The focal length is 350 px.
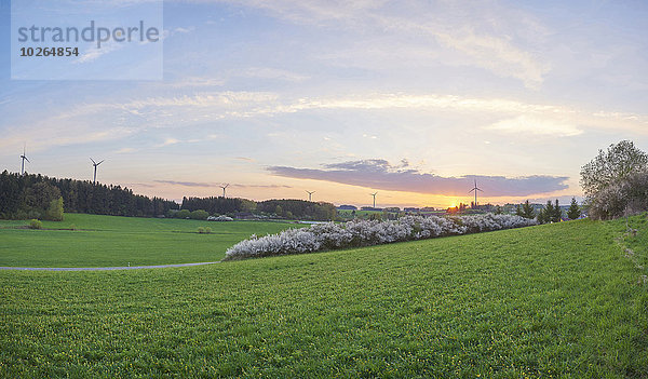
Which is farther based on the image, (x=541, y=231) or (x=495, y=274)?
(x=541, y=231)

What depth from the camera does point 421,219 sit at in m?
40.2

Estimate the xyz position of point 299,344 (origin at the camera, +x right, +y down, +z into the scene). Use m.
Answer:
(-0.56, 3.57, 8.02)

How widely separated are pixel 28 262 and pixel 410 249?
29512 mm

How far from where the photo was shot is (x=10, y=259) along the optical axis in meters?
28.9

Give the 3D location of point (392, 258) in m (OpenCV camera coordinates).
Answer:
(4.09, 4.12, 20.83)

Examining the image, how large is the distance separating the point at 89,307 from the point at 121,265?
60.8 ft

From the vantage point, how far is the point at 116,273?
20141mm

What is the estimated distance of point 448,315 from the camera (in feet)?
30.1

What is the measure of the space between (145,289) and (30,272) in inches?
425

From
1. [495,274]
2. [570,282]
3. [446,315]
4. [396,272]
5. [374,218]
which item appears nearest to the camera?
[446,315]

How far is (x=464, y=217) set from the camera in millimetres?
44125

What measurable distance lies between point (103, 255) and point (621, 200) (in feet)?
152

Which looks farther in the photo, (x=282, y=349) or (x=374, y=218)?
(x=374, y=218)

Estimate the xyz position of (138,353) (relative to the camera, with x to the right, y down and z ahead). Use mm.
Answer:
(-4248, 3765, 8016)

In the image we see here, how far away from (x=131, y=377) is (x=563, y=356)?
8.57 metres

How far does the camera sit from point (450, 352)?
23.6 ft

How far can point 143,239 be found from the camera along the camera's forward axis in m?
58.6

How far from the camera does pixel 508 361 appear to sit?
6.74 meters

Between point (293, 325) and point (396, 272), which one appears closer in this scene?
point (293, 325)

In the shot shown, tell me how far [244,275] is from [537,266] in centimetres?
1371

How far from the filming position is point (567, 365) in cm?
650

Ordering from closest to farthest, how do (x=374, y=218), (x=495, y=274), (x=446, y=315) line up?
(x=446, y=315) → (x=495, y=274) → (x=374, y=218)
